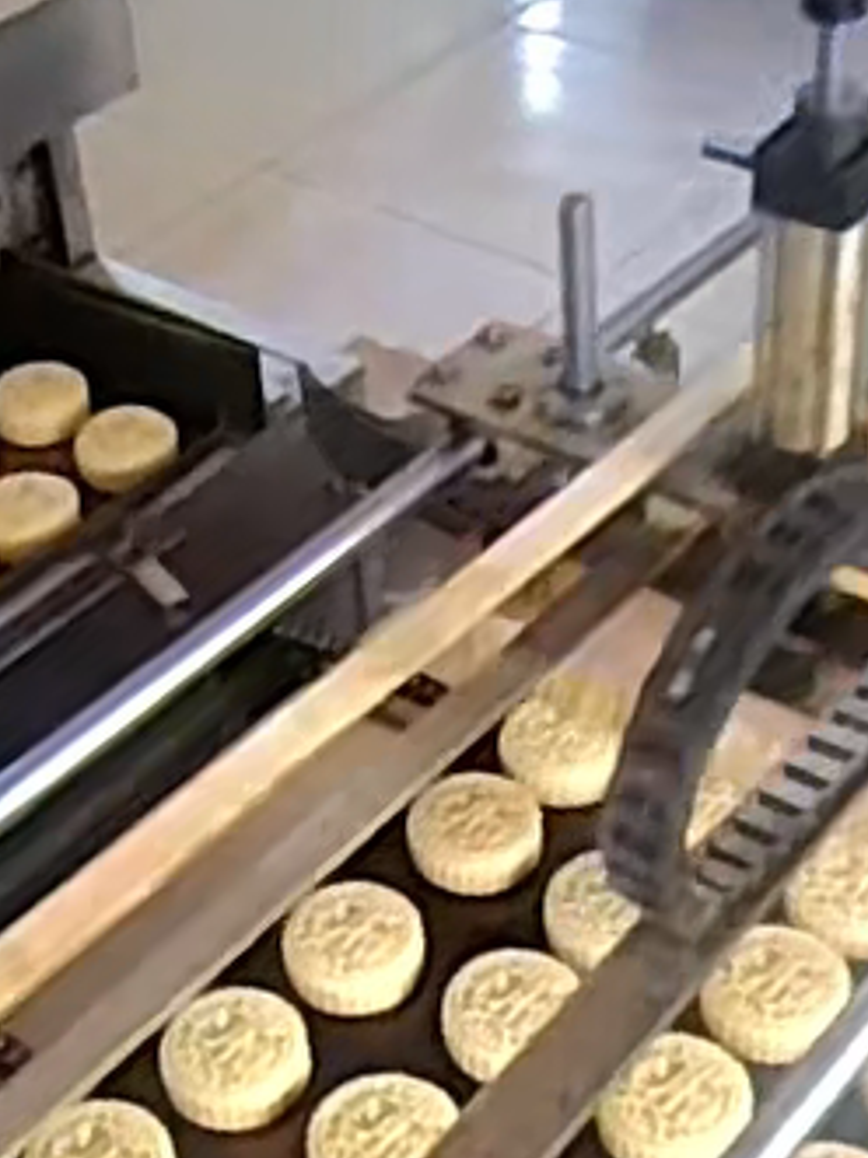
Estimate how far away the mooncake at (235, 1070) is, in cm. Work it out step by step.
Edges: (156, 1061), (313, 1061)
Actual size: about 7.6 cm
Size in pixels = 313 - 156 = 157 px
Focal length: about 2080 px
Depth = focal length * actual size / size in pixels = 2080 * 7.6 / 157 = 100.7 cm
